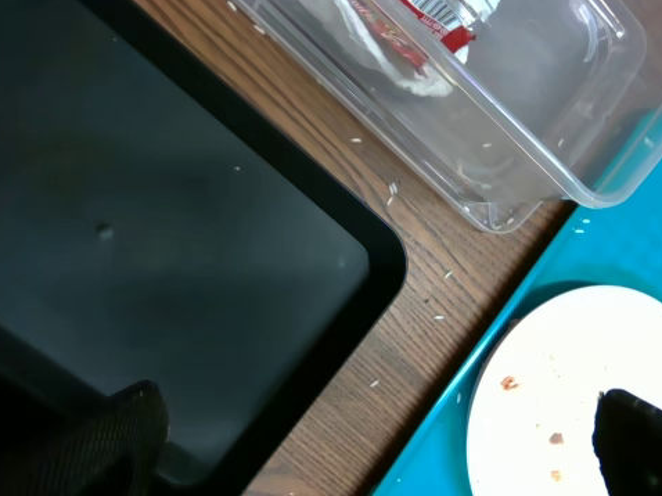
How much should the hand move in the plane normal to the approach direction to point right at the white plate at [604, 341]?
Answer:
It's 14.9 cm to the right and 11.6 cm down.
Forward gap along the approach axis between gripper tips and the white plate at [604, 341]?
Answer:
Around 17.1 cm forward.
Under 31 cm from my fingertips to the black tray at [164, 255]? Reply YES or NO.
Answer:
YES
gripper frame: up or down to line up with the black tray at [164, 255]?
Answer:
In the tool frame, pointing straight at the black tray at [164, 255] requires the gripper to move down.
